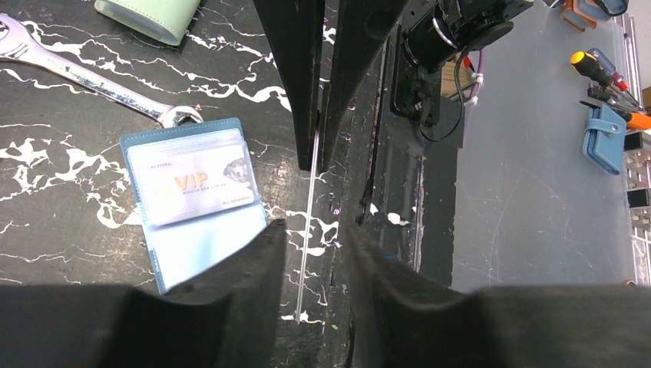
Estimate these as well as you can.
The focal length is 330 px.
Prompt: In a left-right flipped copy of this image, is the white credit card seen at <193, 184> to the left or right of the gripper?
A. right
B. left
Response: A

Prompt: Once the photo is flipped top to bottom, which side of the frame holds the card holder seen at <193, 241>, right or left?
A. left
B. right
Response: A

Prompt: To centre the white credit card seen at <193, 184> in a zoomed-in view, which direction should the image itself be dragged, right or left?
A. left
B. right
Response: B

